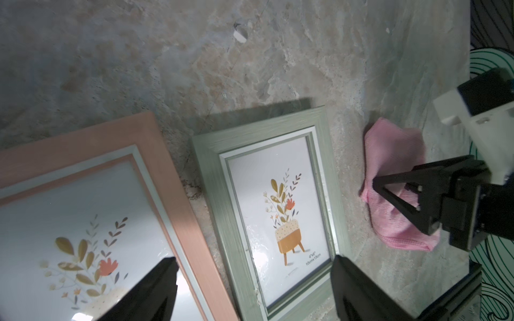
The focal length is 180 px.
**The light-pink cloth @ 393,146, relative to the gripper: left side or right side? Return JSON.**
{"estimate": "right"}

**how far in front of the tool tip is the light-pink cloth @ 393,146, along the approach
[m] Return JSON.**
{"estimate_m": 0.167}

